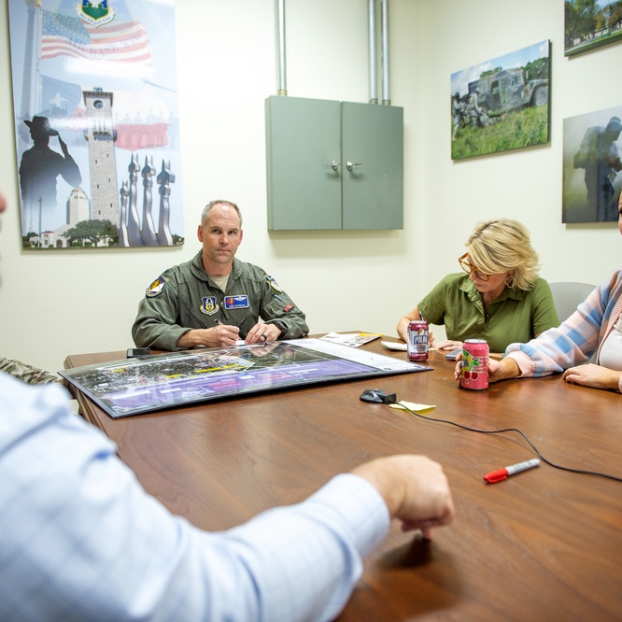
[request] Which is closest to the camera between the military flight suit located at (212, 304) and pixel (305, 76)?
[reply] the military flight suit located at (212, 304)
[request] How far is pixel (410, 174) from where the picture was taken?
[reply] 3.67 metres
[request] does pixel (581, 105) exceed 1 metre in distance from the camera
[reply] yes
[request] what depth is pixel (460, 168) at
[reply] 3.44 metres
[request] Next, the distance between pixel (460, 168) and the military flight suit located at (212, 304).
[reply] 1.60 metres
